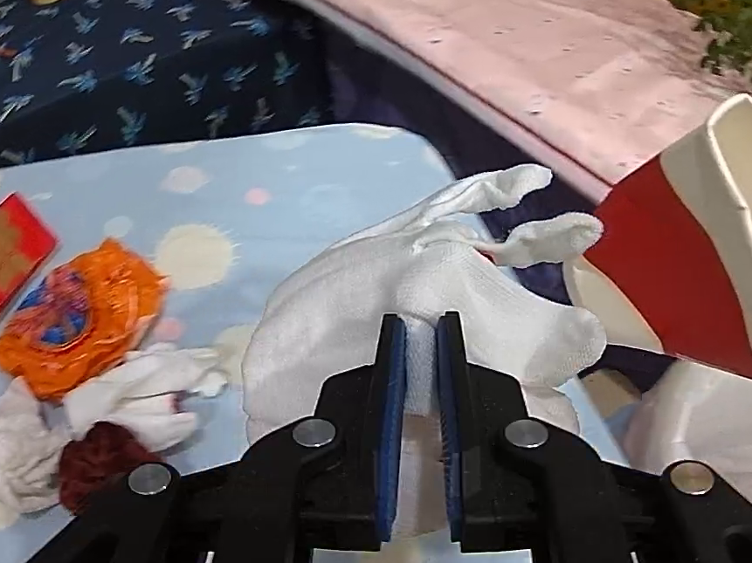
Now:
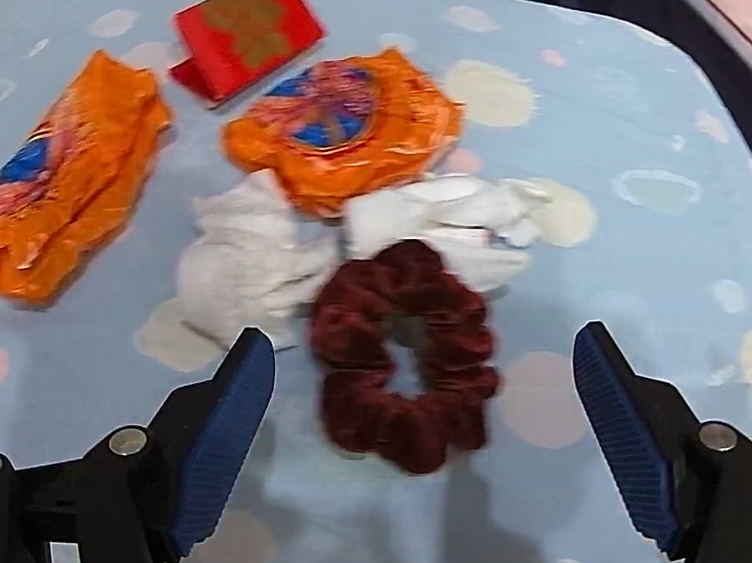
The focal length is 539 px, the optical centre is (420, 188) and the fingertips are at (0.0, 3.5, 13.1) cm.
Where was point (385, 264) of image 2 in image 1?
[89, 442]
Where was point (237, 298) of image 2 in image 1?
[7, 479]
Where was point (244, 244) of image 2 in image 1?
[6, 441]
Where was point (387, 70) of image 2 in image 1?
[95, 268]
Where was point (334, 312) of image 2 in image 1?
[64, 481]
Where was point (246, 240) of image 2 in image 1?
[8, 437]
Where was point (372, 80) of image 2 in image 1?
[83, 282]
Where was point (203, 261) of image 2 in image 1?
out of view
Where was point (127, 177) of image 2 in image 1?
out of view
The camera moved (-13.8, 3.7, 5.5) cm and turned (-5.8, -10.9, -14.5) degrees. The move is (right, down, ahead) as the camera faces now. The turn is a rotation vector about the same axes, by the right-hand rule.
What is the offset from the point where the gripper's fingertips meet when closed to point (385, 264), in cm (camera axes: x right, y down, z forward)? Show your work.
Match in image 1: (89, 442)
Lens distortion: too large to triangulate
Depth by eye ≈ 20.5 cm
Right of the camera = (x - centre x) · depth / focal length = (385 - 420) · 20.5 / 539 = -1.3 cm
Down from the camera = (y - centre y) · depth / focal length = (264 - 188) · 20.5 / 539 = 2.9 cm
Offset = (right, down, depth) - fingertips = (-1.3, 2.9, 20.5) - (0.0, 3.5, 13.1) = (-1.3, -0.6, 7.4) cm
If I closed now, would that point be between the fingertips? no
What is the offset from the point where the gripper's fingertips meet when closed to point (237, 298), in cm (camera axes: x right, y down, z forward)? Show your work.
Match in image 1: (7, 479)
Lens distortion: too large to triangulate
Depth by eye ≈ 18.3 cm
Right of the camera ≈ -6.6 cm
Down from the camera ≈ 3.9 cm
Offset = (right, down, depth) - fingertips = (-6.6, 3.9, 18.3) - (0.0, 3.5, 13.1) = (-6.6, 0.4, 5.2) cm
If I closed now, would that point be between the fingertips? no
